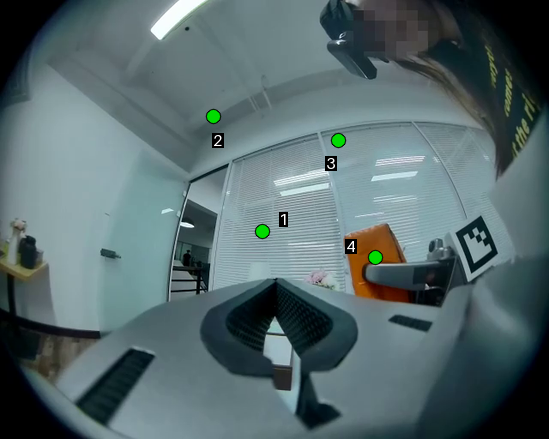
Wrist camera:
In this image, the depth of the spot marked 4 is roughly 0.5 feet.
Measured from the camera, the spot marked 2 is 5.9 feet away.
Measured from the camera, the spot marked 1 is 3.5 feet away.
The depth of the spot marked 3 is 3.6 feet.
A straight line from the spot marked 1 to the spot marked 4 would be 3.2 feet long.
